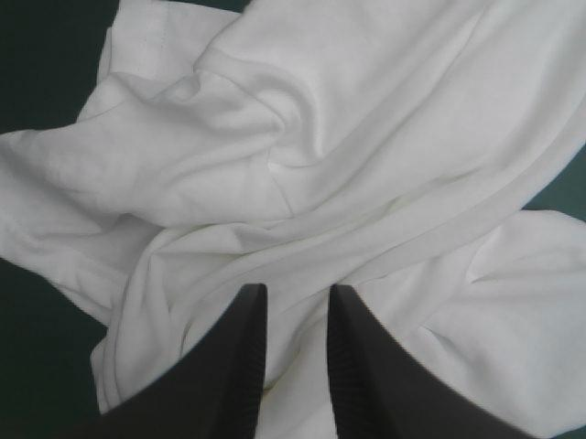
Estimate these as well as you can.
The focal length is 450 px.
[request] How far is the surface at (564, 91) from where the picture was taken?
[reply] approximately 18.1cm
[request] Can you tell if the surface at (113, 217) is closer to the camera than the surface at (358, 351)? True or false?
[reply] false
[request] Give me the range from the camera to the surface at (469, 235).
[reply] approximately 18.7cm
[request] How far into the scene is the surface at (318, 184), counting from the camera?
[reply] approximately 19.7cm
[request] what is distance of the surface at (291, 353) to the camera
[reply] approximately 18.9cm
